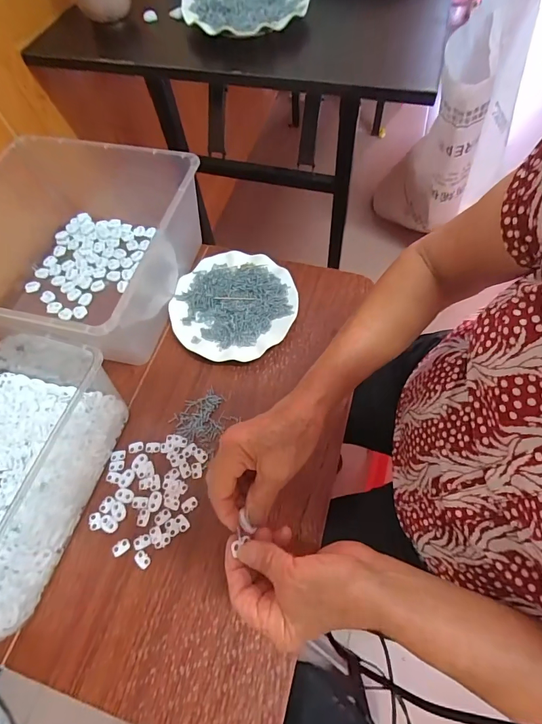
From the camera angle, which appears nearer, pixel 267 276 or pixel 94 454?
pixel 94 454

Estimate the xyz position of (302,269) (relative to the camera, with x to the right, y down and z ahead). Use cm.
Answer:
(5.1, -15.0, 59.4)

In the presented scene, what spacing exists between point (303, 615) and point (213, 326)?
1.252 feet

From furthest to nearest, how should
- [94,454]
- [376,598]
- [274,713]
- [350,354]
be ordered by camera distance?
[94,454] > [274,713] > [350,354] > [376,598]

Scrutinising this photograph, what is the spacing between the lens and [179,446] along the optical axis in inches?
19.36

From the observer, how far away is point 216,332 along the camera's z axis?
552 mm

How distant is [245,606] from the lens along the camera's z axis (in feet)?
0.953

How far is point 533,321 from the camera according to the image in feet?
0.782

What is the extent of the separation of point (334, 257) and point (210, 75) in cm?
46.9

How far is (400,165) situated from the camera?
1226 mm

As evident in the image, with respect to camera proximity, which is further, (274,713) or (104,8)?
(104,8)

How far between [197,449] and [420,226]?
1.053 m

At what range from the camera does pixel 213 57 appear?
21.04 inches

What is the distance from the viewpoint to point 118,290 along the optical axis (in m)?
0.609

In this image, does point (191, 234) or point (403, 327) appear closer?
point (403, 327)

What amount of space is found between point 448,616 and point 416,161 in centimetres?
130.5

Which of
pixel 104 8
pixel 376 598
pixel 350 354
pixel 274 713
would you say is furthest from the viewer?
pixel 104 8

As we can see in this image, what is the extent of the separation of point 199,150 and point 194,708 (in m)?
0.919

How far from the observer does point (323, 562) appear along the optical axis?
281 millimetres

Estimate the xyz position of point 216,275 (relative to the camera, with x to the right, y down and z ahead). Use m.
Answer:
(-0.083, -0.135, 0.579)

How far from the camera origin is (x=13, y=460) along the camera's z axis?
49.0 cm

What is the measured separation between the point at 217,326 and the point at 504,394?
1.288 ft

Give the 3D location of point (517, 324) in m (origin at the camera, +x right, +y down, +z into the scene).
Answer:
(0.164, -0.025, 0.245)
